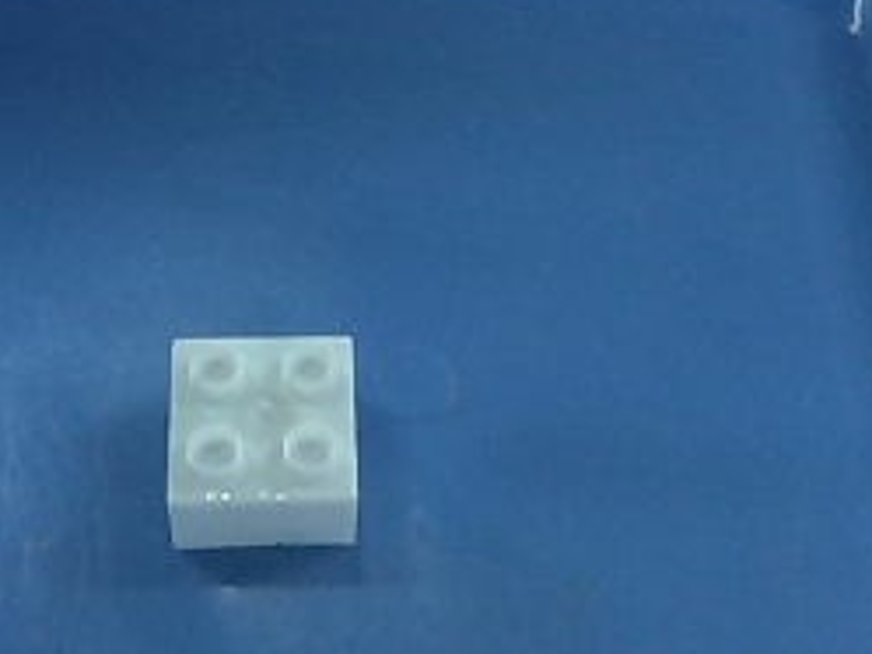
### will need to grip the block at (x=260, y=463), how wide is it
Round it.
3 centimeters.

### Can you tell me whether the tray or the block at (x=260, y=463) is closer to the camera?
The block.

